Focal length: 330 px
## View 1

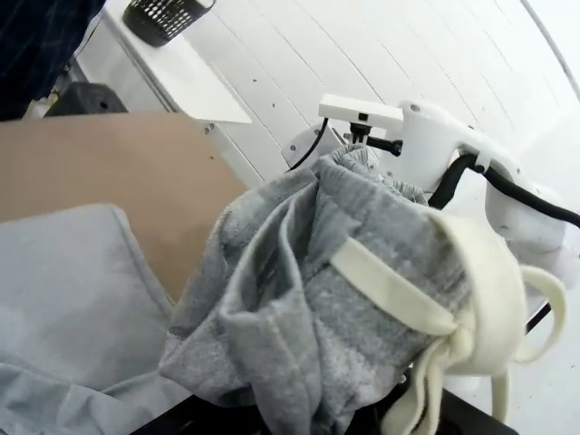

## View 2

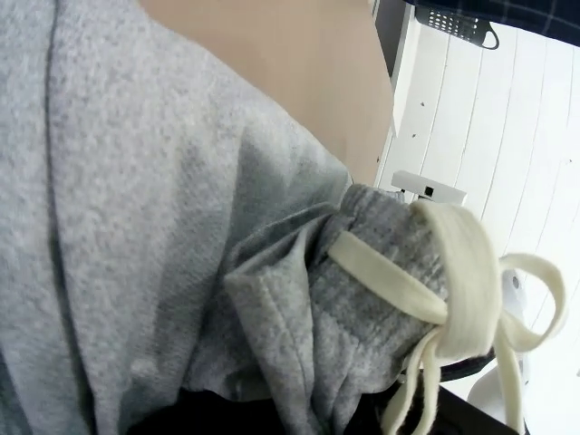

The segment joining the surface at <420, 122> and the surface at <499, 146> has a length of 416 millimeters.
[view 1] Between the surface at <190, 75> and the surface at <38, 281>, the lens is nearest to the surface at <38, 281>.
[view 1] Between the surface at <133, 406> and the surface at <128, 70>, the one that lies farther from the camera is the surface at <128, 70>.
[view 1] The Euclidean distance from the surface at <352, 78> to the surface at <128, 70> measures 1136 millimeters.
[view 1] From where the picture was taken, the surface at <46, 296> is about 230 millimeters away.
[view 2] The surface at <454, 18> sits 663 millimeters from the camera.
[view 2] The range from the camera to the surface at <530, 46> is 1149 millimeters.
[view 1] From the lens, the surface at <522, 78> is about 1320 millimeters away.
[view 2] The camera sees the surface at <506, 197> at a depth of 1372 millimeters.
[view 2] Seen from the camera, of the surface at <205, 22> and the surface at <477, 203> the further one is the surface at <477, 203>.
